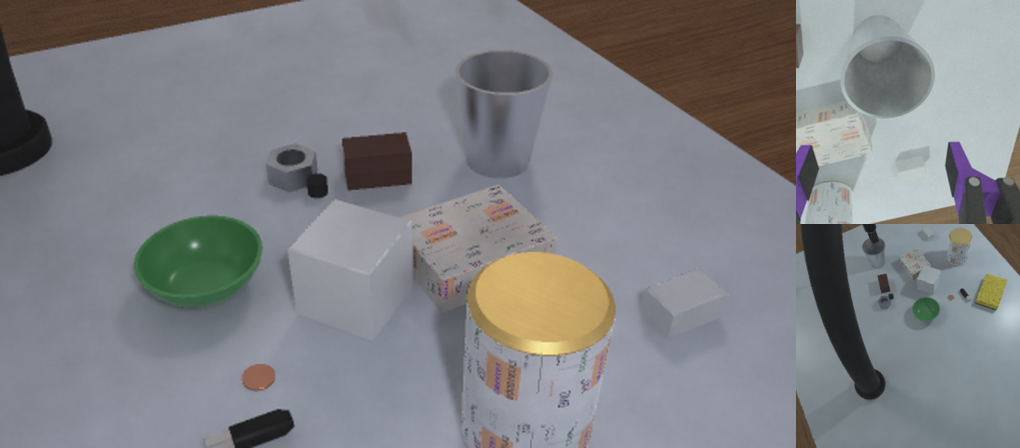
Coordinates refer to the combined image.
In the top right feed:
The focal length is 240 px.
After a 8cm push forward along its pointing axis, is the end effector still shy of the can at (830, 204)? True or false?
true
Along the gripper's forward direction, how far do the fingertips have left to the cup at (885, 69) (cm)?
approx. 14.7cm
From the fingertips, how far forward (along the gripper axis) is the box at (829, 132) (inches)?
approx. 5.1in
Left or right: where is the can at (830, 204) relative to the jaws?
left
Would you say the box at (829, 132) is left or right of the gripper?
left
